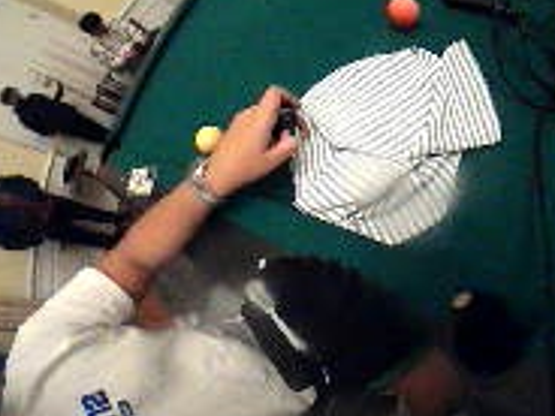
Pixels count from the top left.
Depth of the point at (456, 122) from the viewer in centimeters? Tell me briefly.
Approximately 23.8 cm.
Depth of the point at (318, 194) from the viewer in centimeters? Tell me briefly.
Approximately 32.5 cm.
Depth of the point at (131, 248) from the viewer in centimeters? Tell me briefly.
Approximately 37.4 cm.
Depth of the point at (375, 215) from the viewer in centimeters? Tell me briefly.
Approximately 28.7 cm.
